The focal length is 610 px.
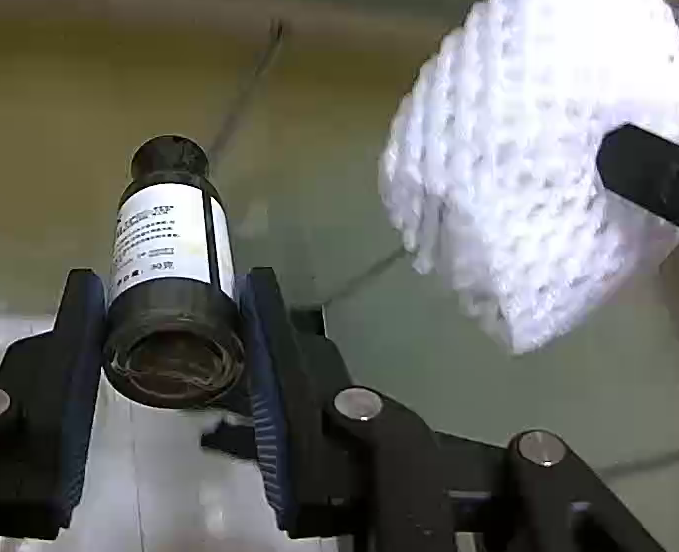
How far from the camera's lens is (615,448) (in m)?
0.490

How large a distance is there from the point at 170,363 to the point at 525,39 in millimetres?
101

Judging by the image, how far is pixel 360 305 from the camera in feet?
2.892

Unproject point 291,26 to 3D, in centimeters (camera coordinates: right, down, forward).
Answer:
(-2.4, -14.0, 32.5)

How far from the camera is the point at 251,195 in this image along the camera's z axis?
0.536 metres

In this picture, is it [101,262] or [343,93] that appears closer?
[343,93]

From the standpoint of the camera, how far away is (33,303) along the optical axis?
2.418 ft

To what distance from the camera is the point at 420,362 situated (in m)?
0.756

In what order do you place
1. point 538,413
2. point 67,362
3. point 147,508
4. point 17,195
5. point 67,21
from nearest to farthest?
point 67,362
point 67,21
point 17,195
point 538,413
point 147,508

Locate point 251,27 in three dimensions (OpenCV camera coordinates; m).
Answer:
(-0.046, -0.137, 0.316)

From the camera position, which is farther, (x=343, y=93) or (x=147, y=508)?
(x=147, y=508)

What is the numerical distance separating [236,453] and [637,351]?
62.1 centimetres

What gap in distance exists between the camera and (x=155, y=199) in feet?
0.405

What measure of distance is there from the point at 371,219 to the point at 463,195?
51.8 centimetres

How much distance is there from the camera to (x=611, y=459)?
0.491 meters

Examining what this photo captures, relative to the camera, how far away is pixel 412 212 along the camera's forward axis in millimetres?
155

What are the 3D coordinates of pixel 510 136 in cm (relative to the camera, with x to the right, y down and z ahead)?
(3.8, -2.8, 12.9)

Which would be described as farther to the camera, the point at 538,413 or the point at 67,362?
the point at 538,413

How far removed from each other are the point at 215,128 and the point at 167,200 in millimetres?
308

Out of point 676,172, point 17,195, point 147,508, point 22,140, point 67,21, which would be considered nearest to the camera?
point 676,172

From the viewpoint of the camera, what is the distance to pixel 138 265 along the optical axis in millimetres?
111

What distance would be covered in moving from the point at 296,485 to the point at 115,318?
0.167 ft
